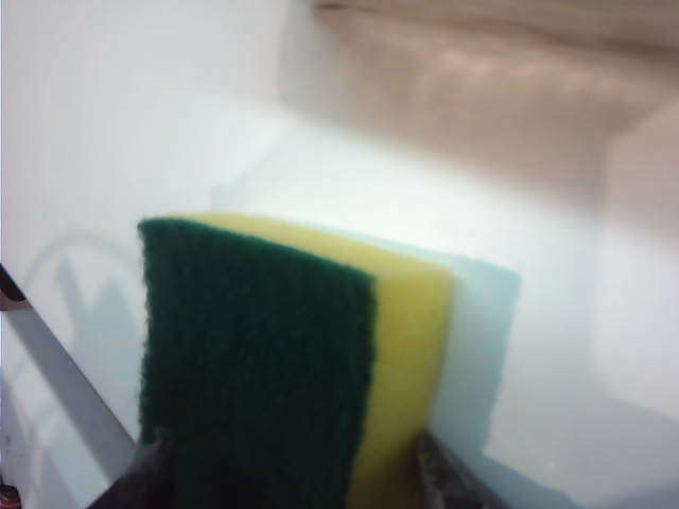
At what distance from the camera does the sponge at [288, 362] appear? It's roughly 88 millimeters from the lens.
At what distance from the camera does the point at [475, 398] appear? It's roughly 90 millimeters from the lens.
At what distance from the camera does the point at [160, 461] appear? It's roughly 86 millimeters from the lens.
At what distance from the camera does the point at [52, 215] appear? It's roughly 210 millimeters from the lens.
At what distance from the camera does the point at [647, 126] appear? It's roughly 70 millimeters from the lens.
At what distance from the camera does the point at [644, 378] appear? It's roughly 73 millimeters from the lens.
